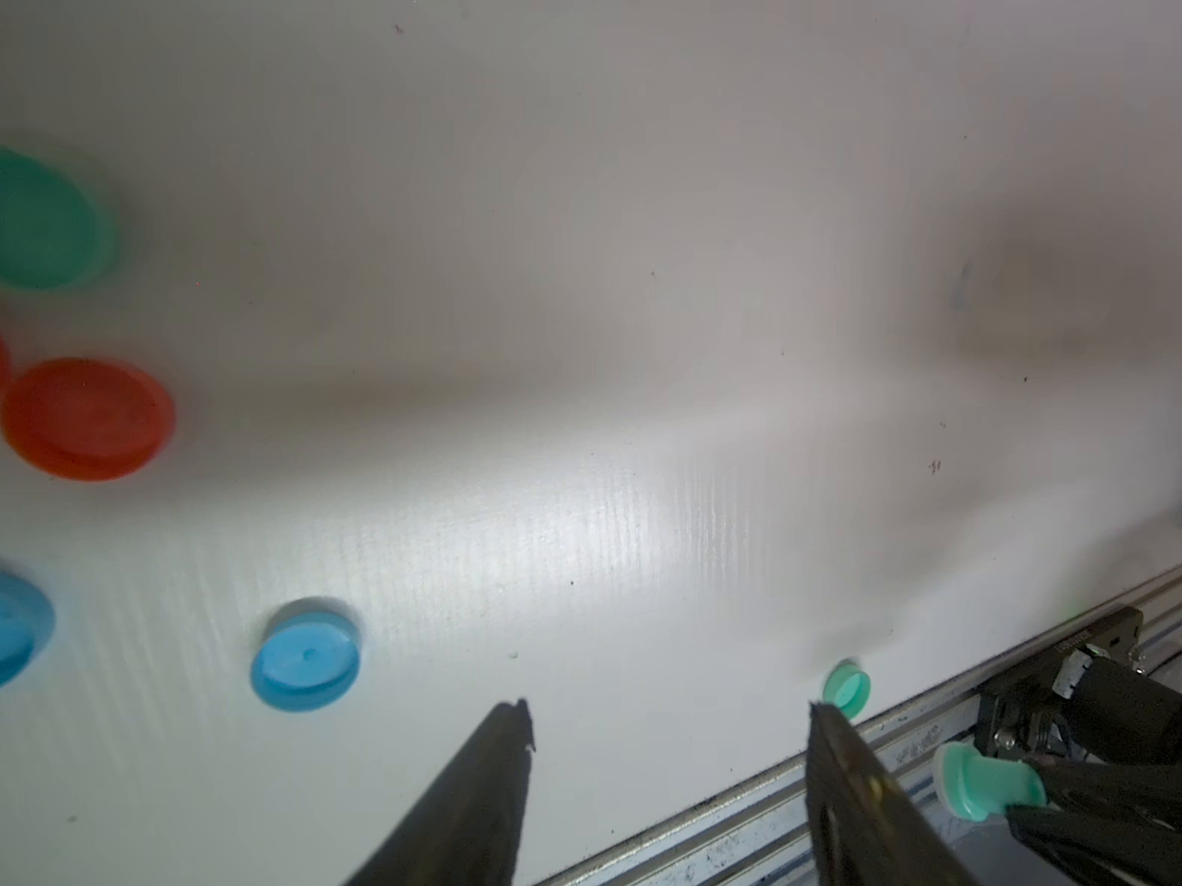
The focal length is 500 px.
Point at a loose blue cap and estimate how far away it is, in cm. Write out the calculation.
Location: (306, 653)
Opposite edges: (286, 619), (326, 704)
Apparent span = sqrt((326 - 286)^2 + (704 - 619)^2) = 94 px
Physical span ≈ 2.8 cm
Distance from the camera = focal length * physical span / apparent span = 500 * 2.8 / 94 = 14.9 cm
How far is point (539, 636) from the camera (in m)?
0.180
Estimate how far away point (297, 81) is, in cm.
12.1
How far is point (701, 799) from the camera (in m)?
0.236
